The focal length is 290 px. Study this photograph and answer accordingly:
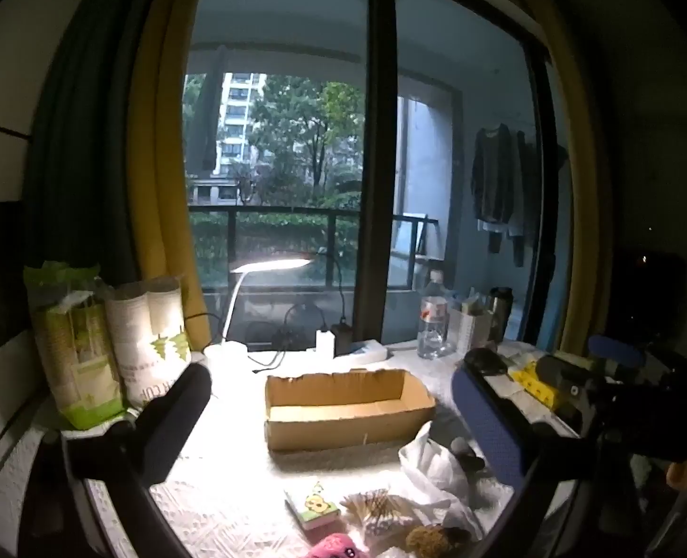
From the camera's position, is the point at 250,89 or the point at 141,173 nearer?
the point at 141,173

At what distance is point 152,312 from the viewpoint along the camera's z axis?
0.394m

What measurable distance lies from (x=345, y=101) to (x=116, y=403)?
34.83 inches

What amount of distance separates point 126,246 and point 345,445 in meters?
0.538

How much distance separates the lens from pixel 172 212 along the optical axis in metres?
0.493

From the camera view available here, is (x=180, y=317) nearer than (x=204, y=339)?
Yes

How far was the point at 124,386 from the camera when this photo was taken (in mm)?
356

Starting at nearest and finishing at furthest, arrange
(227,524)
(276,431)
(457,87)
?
1. (227,524)
2. (276,431)
3. (457,87)

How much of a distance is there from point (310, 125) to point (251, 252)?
374 millimetres

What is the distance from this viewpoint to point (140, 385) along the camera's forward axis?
1.184 ft

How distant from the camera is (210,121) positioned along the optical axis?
596 millimetres

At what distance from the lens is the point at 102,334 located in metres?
0.321

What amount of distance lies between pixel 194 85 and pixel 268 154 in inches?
11.33

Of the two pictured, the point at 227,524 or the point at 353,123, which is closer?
the point at 227,524

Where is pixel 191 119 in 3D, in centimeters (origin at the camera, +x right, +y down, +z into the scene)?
(-37.4, -40.2, 57.3)

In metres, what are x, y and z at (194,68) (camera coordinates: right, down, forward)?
(-0.380, -0.555, 0.533)

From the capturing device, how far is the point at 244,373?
0.537 m

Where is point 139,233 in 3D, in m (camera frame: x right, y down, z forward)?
(-0.395, -0.092, 0.459)

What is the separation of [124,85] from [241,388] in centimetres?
64.5

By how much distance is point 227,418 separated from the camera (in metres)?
0.415

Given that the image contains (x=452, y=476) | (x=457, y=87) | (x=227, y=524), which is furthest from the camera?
(x=457, y=87)

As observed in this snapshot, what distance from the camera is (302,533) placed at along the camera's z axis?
0.749 feet

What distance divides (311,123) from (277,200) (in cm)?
23.1
